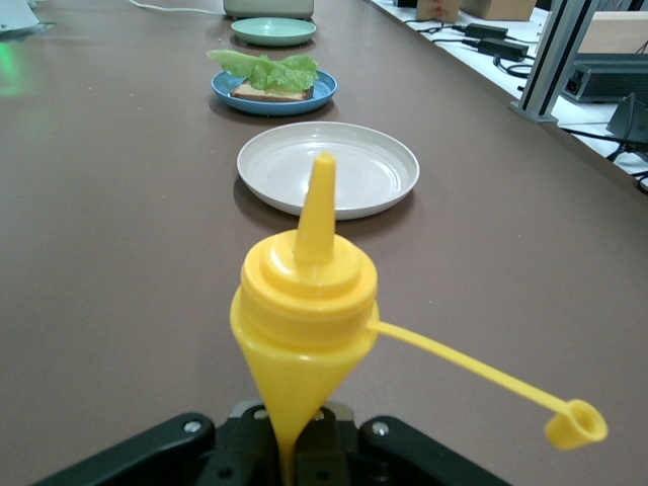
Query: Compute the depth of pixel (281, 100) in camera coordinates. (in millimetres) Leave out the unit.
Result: 581
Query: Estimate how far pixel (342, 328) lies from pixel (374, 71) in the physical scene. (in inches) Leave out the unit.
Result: 31
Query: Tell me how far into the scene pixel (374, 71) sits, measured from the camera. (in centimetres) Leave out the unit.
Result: 78
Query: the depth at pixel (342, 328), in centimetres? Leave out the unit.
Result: 10
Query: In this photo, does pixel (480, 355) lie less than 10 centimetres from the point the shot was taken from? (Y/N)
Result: N.
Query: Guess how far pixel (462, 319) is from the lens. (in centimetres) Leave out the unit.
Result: 30
